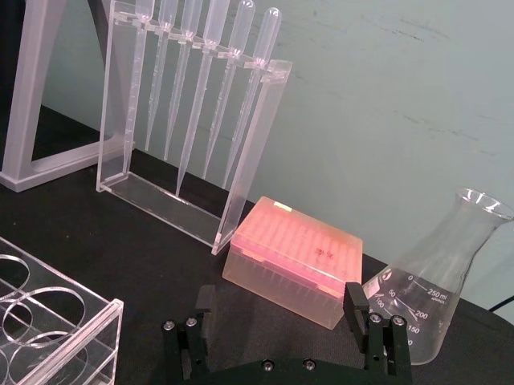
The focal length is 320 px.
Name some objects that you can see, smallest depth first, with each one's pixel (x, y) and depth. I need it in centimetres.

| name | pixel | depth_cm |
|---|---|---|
| clear plastic pipette | [269, 29] | 23.6 |
| clear plastic pipette | [245, 13] | 23.8 |
| glass erlenmeyer flask | [423, 285] | 24.7 |
| clear plastic pipette | [206, 49] | 25.7 |
| white plastic frame | [42, 18] | 26.1 |
| pink pipette tip box | [299, 262] | 26.2 |
| clear plastic pipette | [188, 33] | 26.3 |
| clear plastic pipette | [167, 14] | 26.8 |
| clear acrylic pipette stand | [124, 113] | 31.9 |
| clear plastic pipette | [129, 124] | 32.8 |

